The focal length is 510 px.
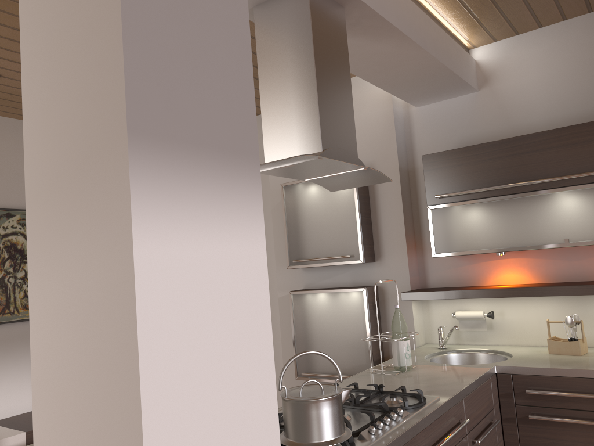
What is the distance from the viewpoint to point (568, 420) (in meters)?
2.28

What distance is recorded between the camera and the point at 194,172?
1134mm

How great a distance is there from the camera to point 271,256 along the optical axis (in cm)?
404

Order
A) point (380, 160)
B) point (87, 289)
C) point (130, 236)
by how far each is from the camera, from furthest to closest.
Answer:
point (380, 160) → point (87, 289) → point (130, 236)

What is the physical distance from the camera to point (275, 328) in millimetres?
3999

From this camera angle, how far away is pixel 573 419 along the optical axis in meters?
2.27

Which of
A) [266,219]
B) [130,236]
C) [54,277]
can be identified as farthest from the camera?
[266,219]

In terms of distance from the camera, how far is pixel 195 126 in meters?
1.15

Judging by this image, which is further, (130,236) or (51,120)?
(51,120)

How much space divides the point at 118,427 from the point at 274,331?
9.99 ft

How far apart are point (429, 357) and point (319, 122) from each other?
1.75 meters

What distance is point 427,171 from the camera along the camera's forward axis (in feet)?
9.78

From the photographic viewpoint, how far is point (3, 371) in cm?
351

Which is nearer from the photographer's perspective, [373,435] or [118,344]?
[118,344]

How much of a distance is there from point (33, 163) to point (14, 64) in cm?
206

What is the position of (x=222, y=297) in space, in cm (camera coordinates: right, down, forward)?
(-17, 17, 116)

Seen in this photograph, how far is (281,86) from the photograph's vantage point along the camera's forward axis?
1.83m

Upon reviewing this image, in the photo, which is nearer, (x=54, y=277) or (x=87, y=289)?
(x=87, y=289)

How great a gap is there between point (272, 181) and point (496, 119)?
1614 mm

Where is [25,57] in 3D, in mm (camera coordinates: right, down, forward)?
(-655, -398, 1242)

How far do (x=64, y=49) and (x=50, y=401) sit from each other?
78 cm

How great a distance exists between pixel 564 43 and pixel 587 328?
61.8 inches

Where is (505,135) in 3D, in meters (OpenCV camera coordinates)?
(1.23, -0.52, 3.03)
